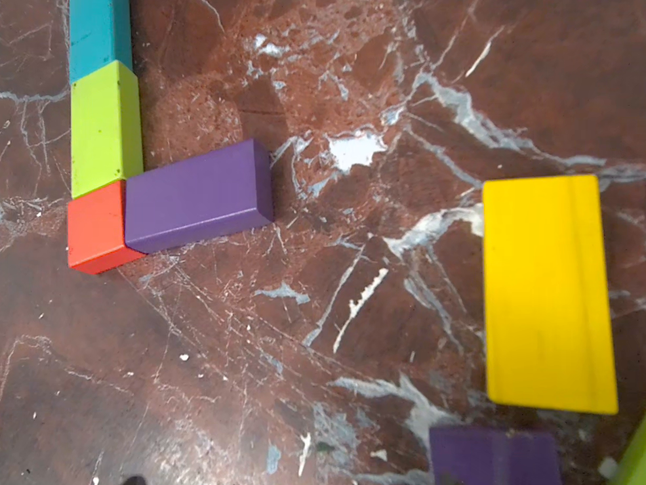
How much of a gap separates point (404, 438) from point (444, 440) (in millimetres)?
20

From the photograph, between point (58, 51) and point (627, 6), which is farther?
point (58, 51)

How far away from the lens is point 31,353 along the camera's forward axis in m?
0.195

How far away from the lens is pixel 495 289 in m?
0.129

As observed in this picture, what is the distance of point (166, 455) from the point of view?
162 mm

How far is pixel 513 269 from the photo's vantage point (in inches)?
5.08

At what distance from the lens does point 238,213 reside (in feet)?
0.528

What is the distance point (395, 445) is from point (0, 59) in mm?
302

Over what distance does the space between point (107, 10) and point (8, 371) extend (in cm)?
17.0

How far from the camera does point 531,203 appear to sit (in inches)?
5.19

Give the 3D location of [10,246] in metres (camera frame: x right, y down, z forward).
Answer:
(-0.162, 0.002, 0.216)

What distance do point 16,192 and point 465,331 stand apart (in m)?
0.230

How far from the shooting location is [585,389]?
11.7cm

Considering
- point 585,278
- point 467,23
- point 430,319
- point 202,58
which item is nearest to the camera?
point 585,278

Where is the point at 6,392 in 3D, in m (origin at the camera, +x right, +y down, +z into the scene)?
(-0.148, 0.065, 0.194)

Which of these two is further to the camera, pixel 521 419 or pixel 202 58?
pixel 202 58

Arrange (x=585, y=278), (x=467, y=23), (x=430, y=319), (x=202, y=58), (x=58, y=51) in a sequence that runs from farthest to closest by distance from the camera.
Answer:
(x=58, y=51), (x=202, y=58), (x=467, y=23), (x=430, y=319), (x=585, y=278)

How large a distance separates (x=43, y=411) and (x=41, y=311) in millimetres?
42

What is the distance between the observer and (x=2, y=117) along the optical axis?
244 mm

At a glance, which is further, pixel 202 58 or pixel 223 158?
pixel 202 58

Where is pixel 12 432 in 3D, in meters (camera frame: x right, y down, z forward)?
(-0.140, 0.080, 0.187)

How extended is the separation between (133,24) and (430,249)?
190 millimetres

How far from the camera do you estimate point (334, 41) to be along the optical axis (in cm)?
18.4
